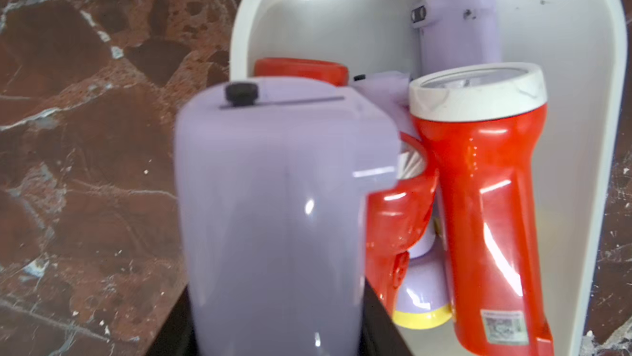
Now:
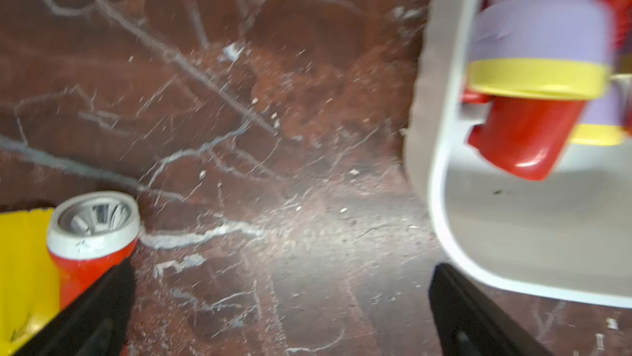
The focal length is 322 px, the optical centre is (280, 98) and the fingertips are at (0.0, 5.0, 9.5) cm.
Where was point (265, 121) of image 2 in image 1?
[92, 331]
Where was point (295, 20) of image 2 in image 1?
[105, 221]
